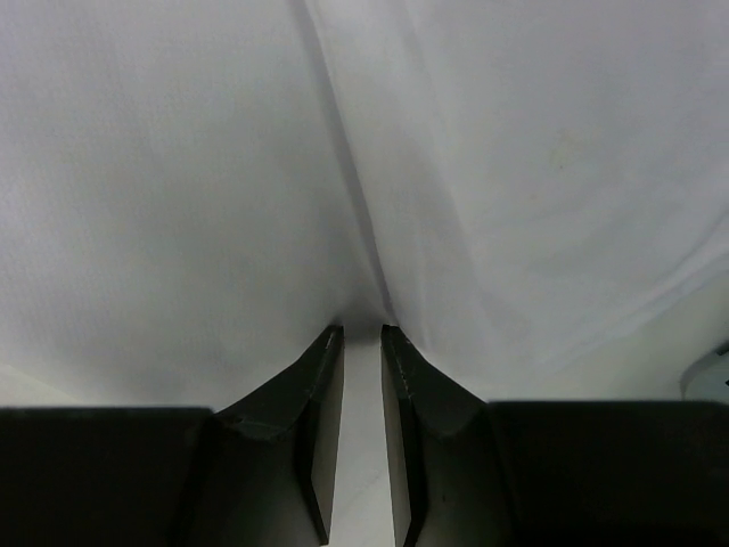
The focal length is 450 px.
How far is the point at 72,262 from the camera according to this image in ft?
0.359

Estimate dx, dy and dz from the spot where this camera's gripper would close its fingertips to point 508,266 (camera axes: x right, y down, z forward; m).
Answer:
(0.051, -0.023, 0.006)

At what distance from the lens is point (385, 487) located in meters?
0.213

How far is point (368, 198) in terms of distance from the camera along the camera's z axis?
126 mm

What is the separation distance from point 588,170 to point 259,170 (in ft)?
0.336

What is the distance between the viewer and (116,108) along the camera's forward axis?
95mm

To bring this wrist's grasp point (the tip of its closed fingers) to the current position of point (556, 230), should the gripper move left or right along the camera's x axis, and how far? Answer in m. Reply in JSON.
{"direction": "right", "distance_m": 0.066}

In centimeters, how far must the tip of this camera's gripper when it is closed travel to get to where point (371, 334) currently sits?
0.9

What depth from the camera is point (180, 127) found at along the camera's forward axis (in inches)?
3.95

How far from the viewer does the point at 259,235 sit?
0.399ft

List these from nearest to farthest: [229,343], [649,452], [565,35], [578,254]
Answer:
[649,452], [565,35], [229,343], [578,254]

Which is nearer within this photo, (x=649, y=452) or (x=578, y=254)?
(x=649, y=452)

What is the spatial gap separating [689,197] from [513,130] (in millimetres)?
88

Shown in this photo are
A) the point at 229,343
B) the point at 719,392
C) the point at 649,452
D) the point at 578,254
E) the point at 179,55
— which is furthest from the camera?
the point at 719,392

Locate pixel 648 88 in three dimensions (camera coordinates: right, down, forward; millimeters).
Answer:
(85, -54, 131)

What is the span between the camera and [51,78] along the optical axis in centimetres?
8.8

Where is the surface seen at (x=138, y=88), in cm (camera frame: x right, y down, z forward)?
(-4.7, -3.9, 9.4)

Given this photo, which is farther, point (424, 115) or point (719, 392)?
point (719, 392)

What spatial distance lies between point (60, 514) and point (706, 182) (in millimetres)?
203

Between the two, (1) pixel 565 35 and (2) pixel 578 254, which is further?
(2) pixel 578 254

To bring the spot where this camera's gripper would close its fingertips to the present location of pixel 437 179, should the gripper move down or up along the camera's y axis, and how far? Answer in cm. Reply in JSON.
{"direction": "up", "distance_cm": 4.7}

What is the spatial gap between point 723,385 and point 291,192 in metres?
0.244

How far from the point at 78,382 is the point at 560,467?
0.455 ft

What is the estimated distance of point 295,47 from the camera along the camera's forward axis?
0.098m

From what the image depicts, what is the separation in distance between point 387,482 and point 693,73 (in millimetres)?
198

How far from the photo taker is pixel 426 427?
0.039 m

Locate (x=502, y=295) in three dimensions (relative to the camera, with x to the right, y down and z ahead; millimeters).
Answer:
(52, 9, 163)
